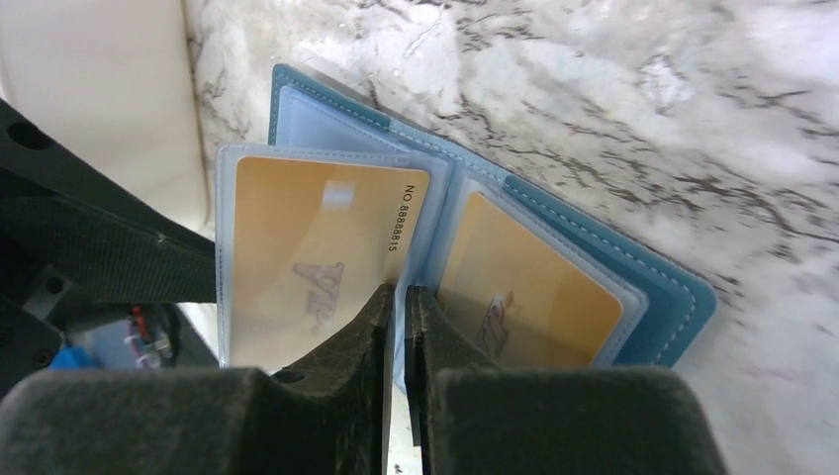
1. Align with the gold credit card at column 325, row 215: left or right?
left
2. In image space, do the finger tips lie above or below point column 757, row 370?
above
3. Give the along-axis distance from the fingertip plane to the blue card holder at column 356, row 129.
3.1 cm
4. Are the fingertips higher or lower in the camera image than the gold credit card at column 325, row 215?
lower
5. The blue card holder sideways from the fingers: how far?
left by 1.3 cm
